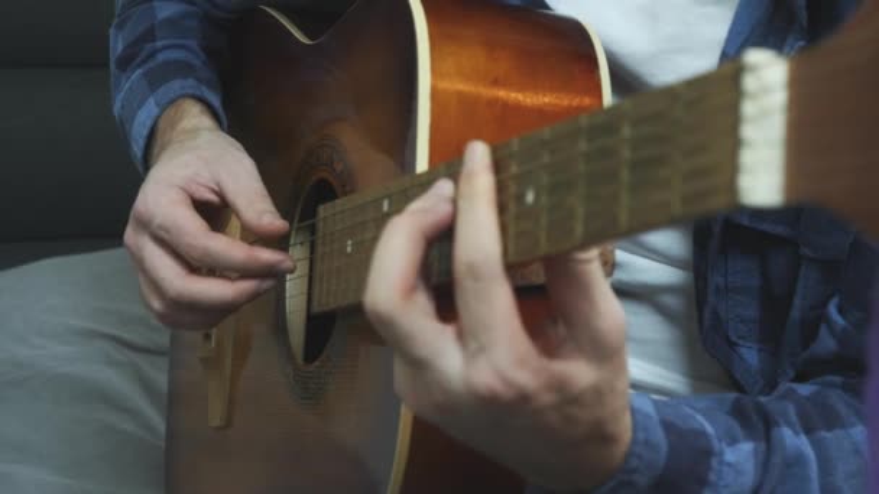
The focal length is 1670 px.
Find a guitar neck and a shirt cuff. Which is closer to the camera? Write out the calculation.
Guitar neck: at (589, 179), depth ≈ 101.8 cm
Shirt cuff: at (161, 97), depth ≈ 178.9 cm
Depths: 101.8 < 178.9
Answer: guitar neck
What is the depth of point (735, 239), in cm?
148.2
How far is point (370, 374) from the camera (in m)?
1.376
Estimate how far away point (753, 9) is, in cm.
143.5
